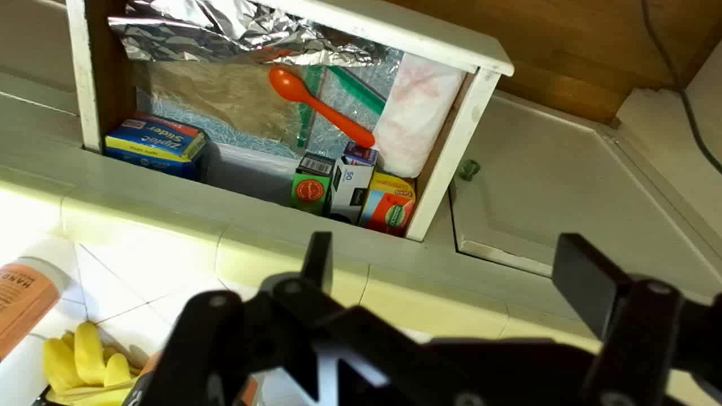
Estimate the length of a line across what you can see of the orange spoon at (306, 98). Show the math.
Actual size ≈ 15.7 cm
Edges: (270, 71), (370, 148)
Size in the image = √((370 - 270)² + (148 - 71)²) = 126 px
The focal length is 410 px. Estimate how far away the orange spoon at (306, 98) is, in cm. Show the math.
Depth = focal length × actual size / size in the image = 410 × 15.7 / 126 = 51.1 cm
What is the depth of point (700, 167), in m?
0.861
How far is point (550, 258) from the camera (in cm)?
54.1
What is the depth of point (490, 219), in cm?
58.1
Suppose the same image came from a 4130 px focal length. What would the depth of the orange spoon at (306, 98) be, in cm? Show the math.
Depth = focal length × actual size / size in the image = 4130 × 15.7 / 126 = 514.6 cm
